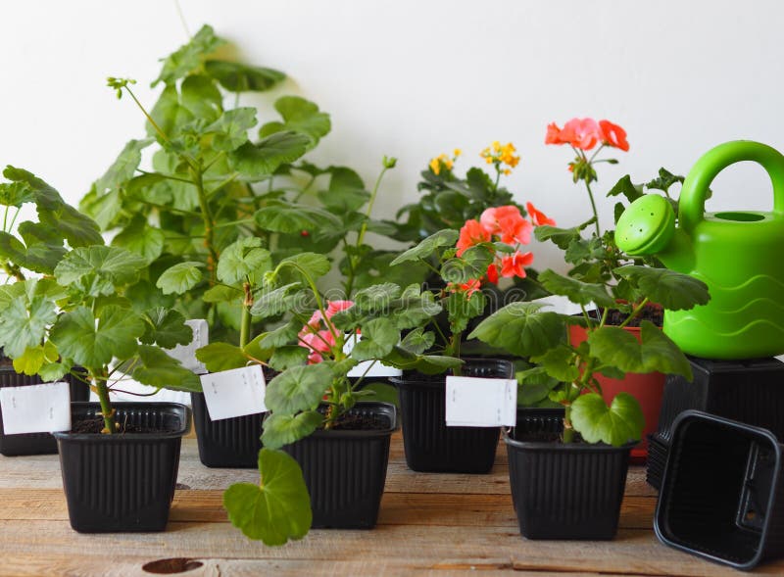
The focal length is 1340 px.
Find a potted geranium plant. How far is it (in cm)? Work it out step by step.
Location: (578, 386)
Edges: (555, 536), (590, 168)
Apparent size = sqrt((590 - 555)^2 + (536 - 168)^2) = 370 px
Physical size: about 25.4 cm
Distance = focal length * physical size / apparent size = 1340 * 25.4 / 370 = 92.0 cm
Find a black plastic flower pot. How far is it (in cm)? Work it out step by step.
Location: (122, 467)
Edges: (78, 531), (169, 403)
Apparent size = sqrt((169 - 78)^2 + (531 - 403)^2) = 157 px
Physical size: about 11.0 cm
Distance = focal length * physical size / apparent size = 1340 * 11.0 / 157 = 93.9 cm
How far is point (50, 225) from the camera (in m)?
1.01
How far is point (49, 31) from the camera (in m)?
1.33
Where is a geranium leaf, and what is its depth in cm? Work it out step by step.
Location: (639, 352)
Edges: (588, 339), (688, 361)
Apparent size = sqrt((688 - 588)^2 + (361 - 339)^2) = 102 px
Physical size: about 6.7 cm
Distance = focal length * physical size / apparent size = 1340 * 6.7 / 102 = 88.0 cm
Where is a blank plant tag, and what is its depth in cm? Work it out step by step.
Location: (481, 402)
Edges: (446, 401), (516, 404)
Apparent size = sqrt((516 - 446)^2 + (404 - 401)^2) = 70 px
Physical size: about 5.1 cm
Distance = focal length * physical size / apparent size = 1340 * 5.1 / 70 = 97.6 cm
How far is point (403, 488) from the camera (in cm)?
103.7
